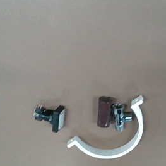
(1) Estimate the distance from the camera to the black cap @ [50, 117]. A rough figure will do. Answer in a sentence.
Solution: Looking through the camera, the black cap @ [50, 117] is about 52 cm away.
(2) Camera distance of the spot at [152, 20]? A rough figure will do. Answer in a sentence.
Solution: Measured from the camera, the spot at [152, 20] is 44 cm away.
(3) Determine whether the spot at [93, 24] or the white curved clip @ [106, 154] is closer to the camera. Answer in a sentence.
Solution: Of the spot at [93, 24] and the white curved clip @ [106, 154], the camera is closer to the spot at [93, 24].
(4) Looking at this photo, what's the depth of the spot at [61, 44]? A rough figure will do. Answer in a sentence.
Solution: The distance from the camera to the spot at [61, 44] is 49 cm.
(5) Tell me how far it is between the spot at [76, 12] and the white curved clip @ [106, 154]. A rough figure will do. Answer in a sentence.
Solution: Measured in 3D, the distance from the spot at [76, 12] to the white curved clip @ [106, 154] is 31 cm.
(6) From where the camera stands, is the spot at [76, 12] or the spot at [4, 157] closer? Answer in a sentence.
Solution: Weighing the spot at [76, 12] against the spot at [4, 157] for camera distance, the nearer is the spot at [76, 12].
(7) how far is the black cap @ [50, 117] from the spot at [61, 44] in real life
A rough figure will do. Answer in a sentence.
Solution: distance from the spot at [61, 44] to the black cap @ [50, 117] is roughly 15 cm
